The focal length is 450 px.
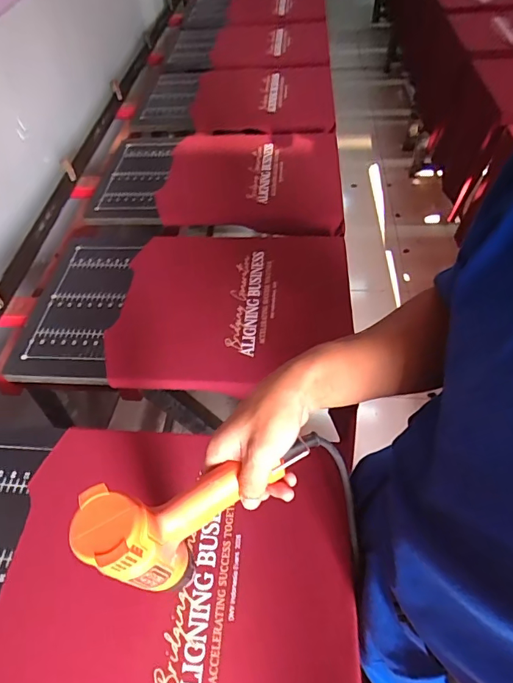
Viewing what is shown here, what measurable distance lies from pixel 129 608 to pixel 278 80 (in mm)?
1683

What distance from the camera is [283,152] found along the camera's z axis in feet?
4.324

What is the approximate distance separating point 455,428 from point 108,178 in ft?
3.797

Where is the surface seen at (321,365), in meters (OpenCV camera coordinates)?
(0.056, 0.023, 0.399)

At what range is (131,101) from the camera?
5.198ft

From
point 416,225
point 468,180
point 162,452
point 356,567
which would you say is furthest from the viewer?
point 416,225

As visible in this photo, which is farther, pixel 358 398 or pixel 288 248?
pixel 288 248

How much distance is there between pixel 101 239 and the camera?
3.580ft

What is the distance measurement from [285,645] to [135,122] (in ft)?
4.847

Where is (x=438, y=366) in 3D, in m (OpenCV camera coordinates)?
(0.189, 0.029, 0.488)

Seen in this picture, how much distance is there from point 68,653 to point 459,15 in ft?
8.243

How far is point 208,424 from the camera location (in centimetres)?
101.0

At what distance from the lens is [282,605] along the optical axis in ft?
1.652

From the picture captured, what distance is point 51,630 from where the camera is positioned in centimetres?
47.8

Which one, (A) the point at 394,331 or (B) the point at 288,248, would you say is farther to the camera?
(B) the point at 288,248

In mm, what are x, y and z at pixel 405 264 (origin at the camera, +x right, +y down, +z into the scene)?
(760, -381, 2460)

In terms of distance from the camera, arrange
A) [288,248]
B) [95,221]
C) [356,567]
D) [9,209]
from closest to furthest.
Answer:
1. [356,567]
2. [288,248]
3. [95,221]
4. [9,209]

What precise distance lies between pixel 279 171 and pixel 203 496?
1.020m

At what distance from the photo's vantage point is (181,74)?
173.9 cm

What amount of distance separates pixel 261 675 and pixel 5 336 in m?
0.808

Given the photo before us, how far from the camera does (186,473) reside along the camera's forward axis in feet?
2.078

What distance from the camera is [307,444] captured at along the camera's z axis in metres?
0.407

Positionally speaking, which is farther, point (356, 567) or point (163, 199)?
point (163, 199)
